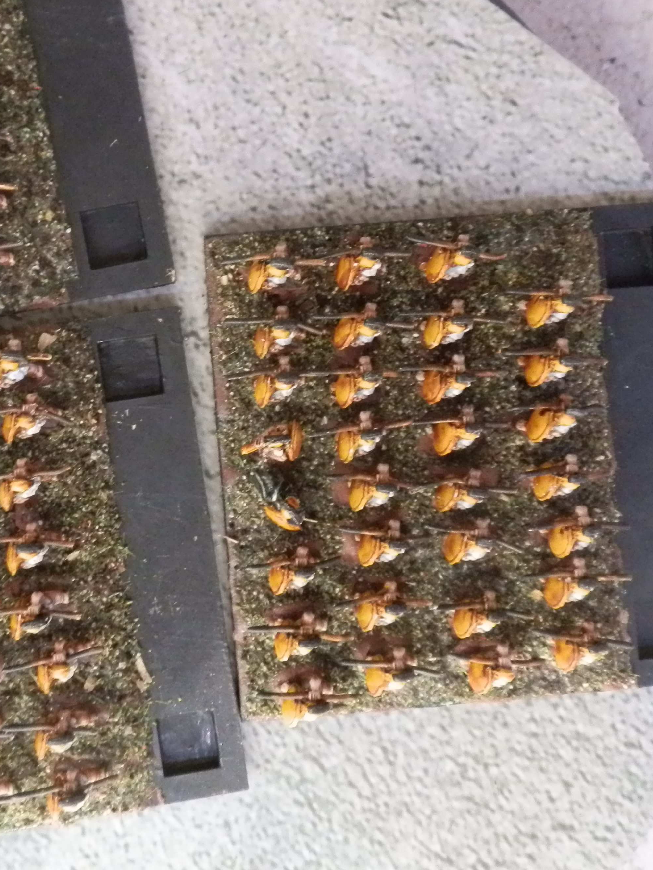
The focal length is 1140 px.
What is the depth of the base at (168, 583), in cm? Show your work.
Edges: (136, 313), (207, 796)
Real size ≈ 6.1 cm
Size in pixels = sqrt((207 - 136)^2 + (796 - 313)^2) = 488 px
Depth = focal length * real size / size in pixels = 1140 * 6.1 / 488 = 14.2 cm
